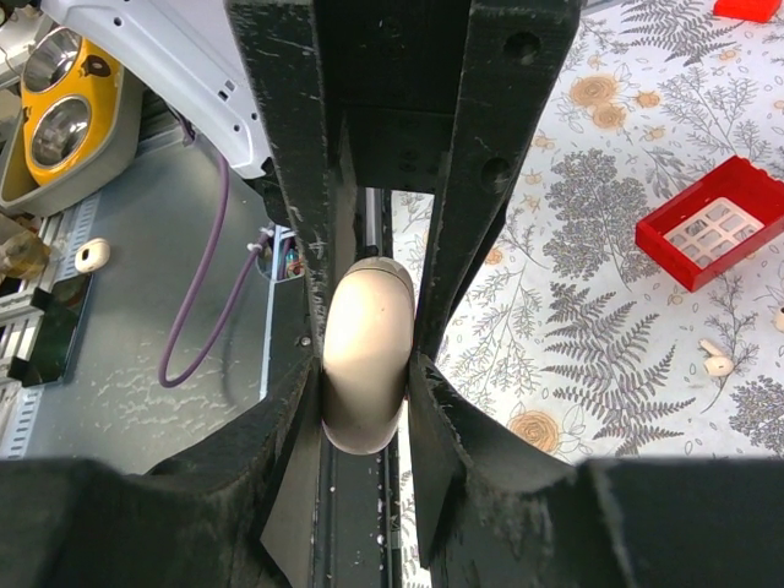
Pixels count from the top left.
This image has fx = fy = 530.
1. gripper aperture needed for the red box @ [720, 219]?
7.1cm
